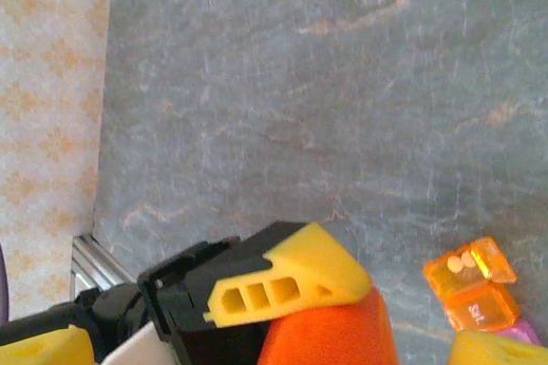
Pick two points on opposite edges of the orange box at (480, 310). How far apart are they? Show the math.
Real size ~ 4.4 cm
Opposite edges: (450, 323), (512, 298)
Size in pixels = sqrt((512 - 450)**2 + (323 - 298)**2) = 67 px
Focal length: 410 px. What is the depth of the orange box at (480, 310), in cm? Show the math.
Distance = focal length * real size / size in pixels = 410 * 4.4 / 67 = 26.9 cm
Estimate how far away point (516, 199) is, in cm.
27.0
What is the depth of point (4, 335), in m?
0.22
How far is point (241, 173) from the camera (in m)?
0.44
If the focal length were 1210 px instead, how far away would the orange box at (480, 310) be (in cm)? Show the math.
Distance = focal length * real size / size in pixels = 1210 * 4.4 / 67 = 79.5 cm
